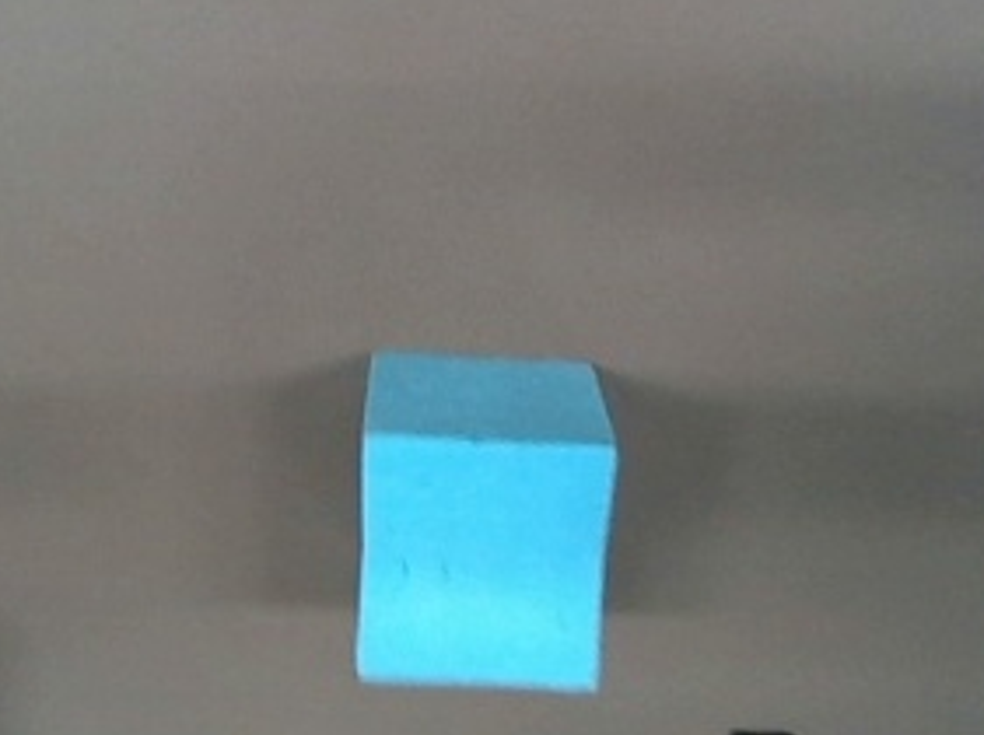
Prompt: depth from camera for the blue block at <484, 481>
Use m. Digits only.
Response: 0.308

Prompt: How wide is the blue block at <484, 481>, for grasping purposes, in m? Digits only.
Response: 0.056

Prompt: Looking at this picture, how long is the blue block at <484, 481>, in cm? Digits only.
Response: 8.2

